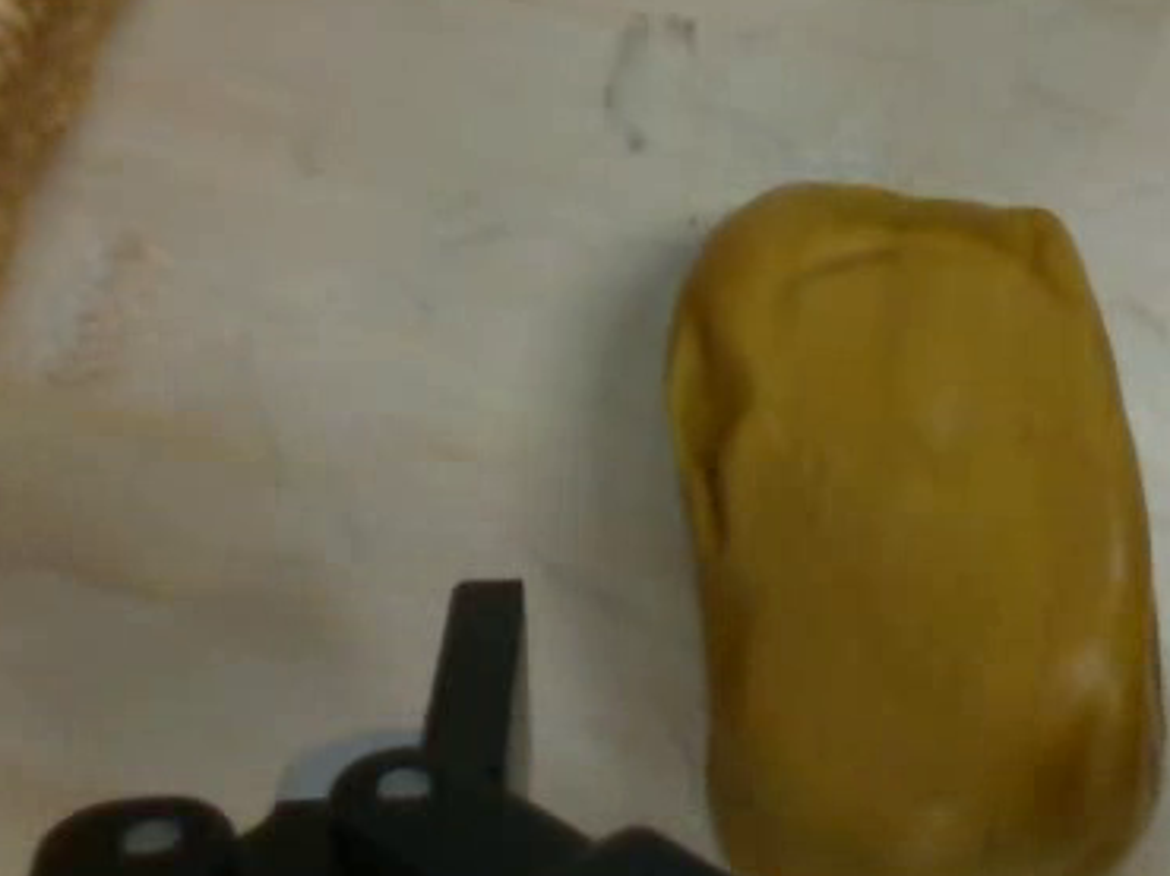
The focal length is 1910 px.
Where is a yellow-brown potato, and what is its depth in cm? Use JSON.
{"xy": [915, 570], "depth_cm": 20.6}
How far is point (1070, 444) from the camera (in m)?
0.212
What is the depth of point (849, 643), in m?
0.205
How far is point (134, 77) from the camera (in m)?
0.274
